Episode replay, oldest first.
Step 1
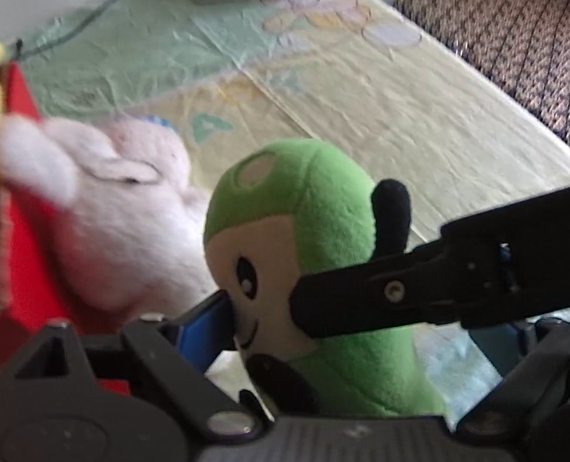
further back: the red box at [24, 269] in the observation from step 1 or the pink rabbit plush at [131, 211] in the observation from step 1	The pink rabbit plush.
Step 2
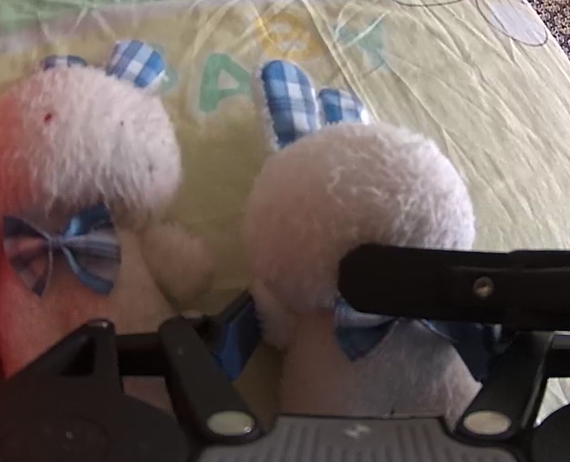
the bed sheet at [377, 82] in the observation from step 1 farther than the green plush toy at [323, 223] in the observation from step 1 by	26.5 cm.
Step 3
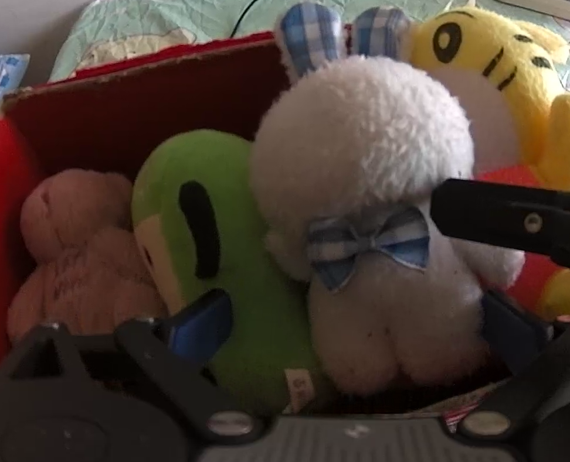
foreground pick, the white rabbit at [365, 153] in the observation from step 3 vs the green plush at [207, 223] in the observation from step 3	The white rabbit.
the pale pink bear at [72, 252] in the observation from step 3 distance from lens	20.1 cm.
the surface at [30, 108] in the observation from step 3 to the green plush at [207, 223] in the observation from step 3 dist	15.3 cm.
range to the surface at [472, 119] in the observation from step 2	22.9 cm.
